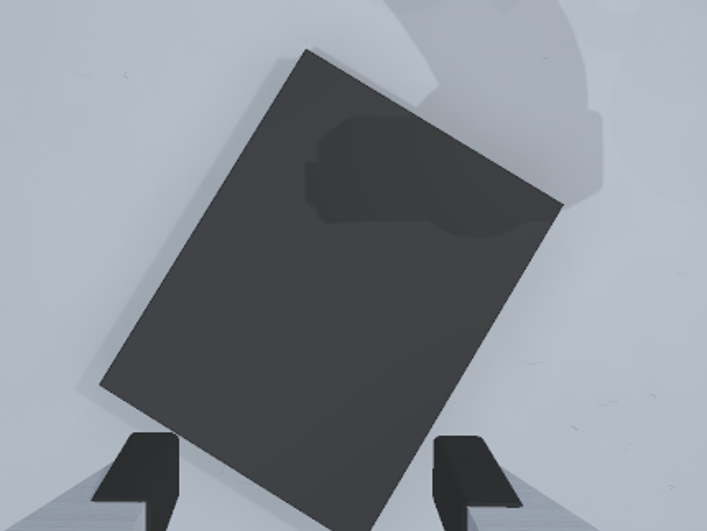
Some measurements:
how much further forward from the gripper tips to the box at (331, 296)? The gripper's remaining advance to be level with the box at (331, 296) is 22.7 centimeters.
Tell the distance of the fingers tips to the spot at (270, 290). The spot at (270, 290) sits 22.8 centimeters from the gripper's fingertips.
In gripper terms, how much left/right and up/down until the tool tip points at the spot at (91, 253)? The planar move that aligns the end effector with the spot at (91, 253) is 10.7 centimeters to the left and 0.5 centimeters up.
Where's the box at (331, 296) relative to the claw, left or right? To line up with the box at (331, 296), the gripper must shift right.
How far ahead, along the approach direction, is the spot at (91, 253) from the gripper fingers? The remaining forward travel before the fingers are even with the spot at (91, 253) is 25.1 centimeters.
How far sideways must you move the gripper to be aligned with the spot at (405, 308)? The left/right displacement of the spot at (405, 308) relative to the tool tip is 4.6 centimeters to the right.
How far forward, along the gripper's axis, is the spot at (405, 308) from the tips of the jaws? Along the gripper's pointing direction, the spot at (405, 308) lies ahead of the fingertips by 22.8 centimeters.
